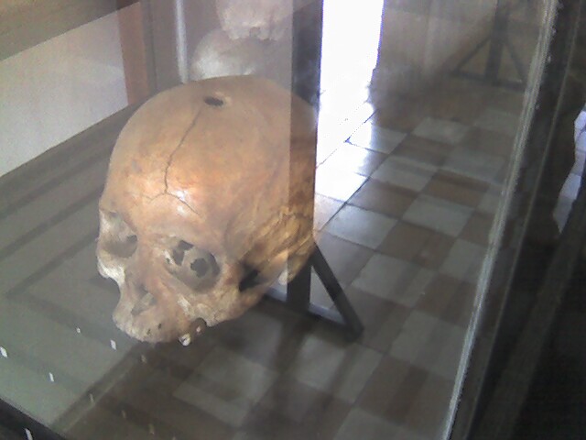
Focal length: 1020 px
Input: How far off is the human skull near (207,204) from the skull eye socket near (191,265)?
Output: 60 mm
Input: Let me know the depth of the crack on skull near (178,148).
Output: 674 mm
Input: How far does the point at (361,9) sit from the crack on skull near (178,148)?
Output: 150 mm
